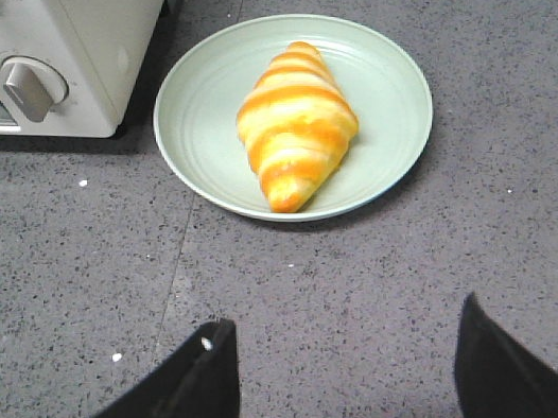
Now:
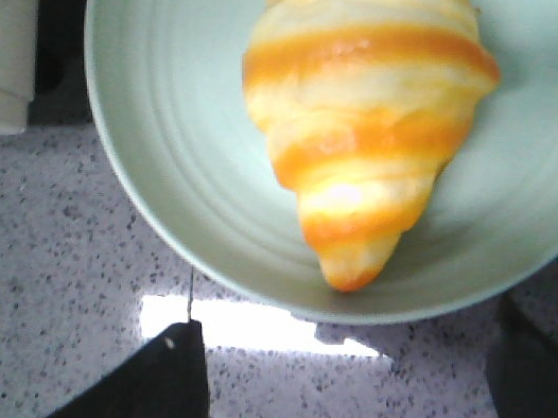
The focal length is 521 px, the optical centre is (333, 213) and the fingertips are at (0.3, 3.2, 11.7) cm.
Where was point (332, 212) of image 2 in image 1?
[278, 162]
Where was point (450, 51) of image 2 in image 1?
[335, 99]
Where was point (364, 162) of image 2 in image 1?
[296, 138]
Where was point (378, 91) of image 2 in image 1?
[303, 107]
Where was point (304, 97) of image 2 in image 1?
[270, 112]
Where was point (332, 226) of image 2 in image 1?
[278, 169]
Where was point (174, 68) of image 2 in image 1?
[196, 127]
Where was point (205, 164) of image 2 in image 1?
[206, 171]
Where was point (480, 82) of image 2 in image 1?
[349, 117]
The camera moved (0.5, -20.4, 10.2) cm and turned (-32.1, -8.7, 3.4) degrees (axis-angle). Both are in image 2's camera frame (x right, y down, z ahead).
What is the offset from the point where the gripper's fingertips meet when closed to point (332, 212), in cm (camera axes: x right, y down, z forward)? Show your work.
In image 1: (278, 162)
Lens distortion: small
Corrected for the turn = (278, 162) rotated by (32.1, 8.7, -3.4) degrees = (342, -186)
Disparity in y = -186 − 212 = -398 px
Pixels from centre = -186 − 213 = -399 px
Depth = (focal length × move down − pixels from centre × move ahead) ÷ disparity = (521 × (-20.4) − (-399) × 10.2) ÷ (-398) = (-10628.4 − (-4069.8)) ÷ (-398) = -6558.6 ÷ (-398) = 16.5 cm
Right of the camera = (x − centre x) × depth ÷ focal length = (332 − 333) × 16.5 ÷ 521 = 0.0 cm
Down from the camera = (y − centre y) × depth ÷ focal length = (212 − 213) × 16.5 ÷ 521 = 0.0 cm
Offset = (right, down, depth) − fingertips = (0.0, 0.0, 16.5) − (0.3, 3.2, 11.7) = (-0.3, -3.2, 4.8) cm
Between the fingers? no
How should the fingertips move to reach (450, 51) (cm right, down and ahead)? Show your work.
In image 1: (335, 99)
Lens distortion: small
Corrected for the turn = (335, 99) rotated by (32.1, 8.7, -3.4) degrees = (412, -306)
Disparity in y = -306 − 51 = -357 px
Pixels from centre = -306 − 213 = -519 px
Depth = (focal length × move down − pixels from centre × move ahead) ÷ disparity = (521 × (-20.4) − (-519) × 10.2) ÷ (-357) = (-10628.4 − (-5293.8)) ÷ (-357) = -5334.6 ÷ (-357) = 14.9 cm
Right of the camera = (x − centre x) × depth ÷ focal length = (450 − 333) × 14.9 ÷ 521 = 3.3 cm
Down from the camera = (y − centre y) × depth ÷ focal length = (51 − 213) × 14.9 ÷ 521 = -4.6 cm
Offset = (right, down, depth) − fingertips = (3.3, -4.6, 14.9) − (0.3, 3.2, 11.7) = (3.0, -7.8, 3.2) cm
Between the fingers? no
